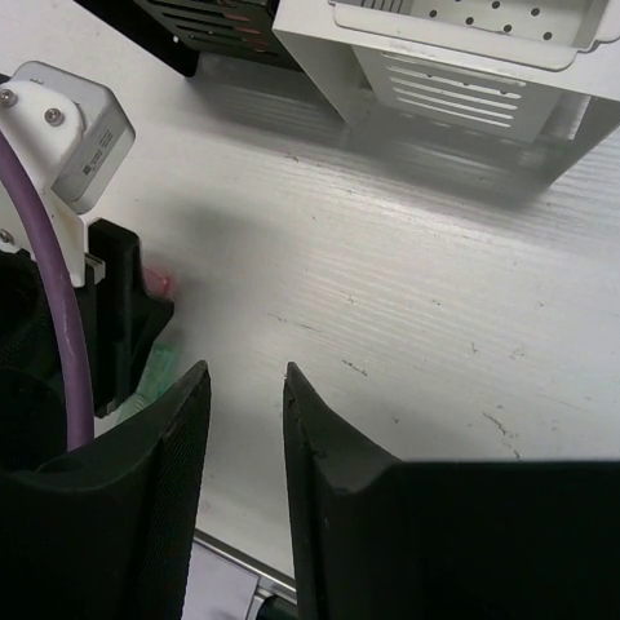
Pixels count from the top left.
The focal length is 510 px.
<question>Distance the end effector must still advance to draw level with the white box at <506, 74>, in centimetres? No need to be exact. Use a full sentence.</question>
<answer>Moving straight along its axis, the tool tip reaches the level of the white box at <506, 74> after 6 cm.</answer>
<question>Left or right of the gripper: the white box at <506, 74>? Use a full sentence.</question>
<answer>Horizontally, the white box at <506, 74> is offset from the gripper to the right.</answer>
